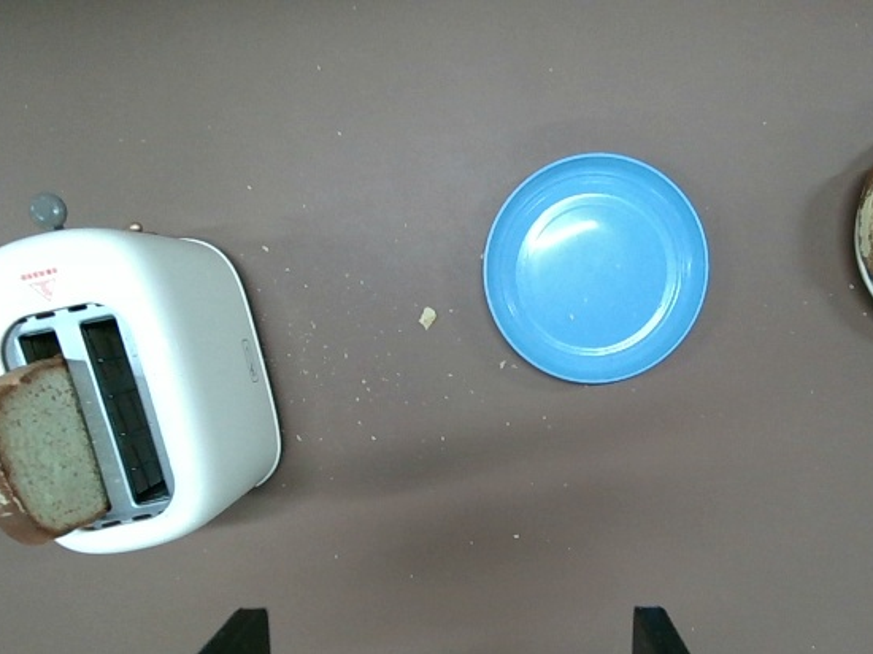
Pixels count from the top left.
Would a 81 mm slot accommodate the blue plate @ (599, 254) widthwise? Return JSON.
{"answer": false}

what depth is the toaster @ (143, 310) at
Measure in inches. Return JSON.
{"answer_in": 15.8}

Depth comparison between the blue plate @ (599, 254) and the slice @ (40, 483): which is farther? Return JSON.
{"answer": "blue plate"}

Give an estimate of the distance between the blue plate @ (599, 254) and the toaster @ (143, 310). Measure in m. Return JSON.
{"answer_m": 0.365}

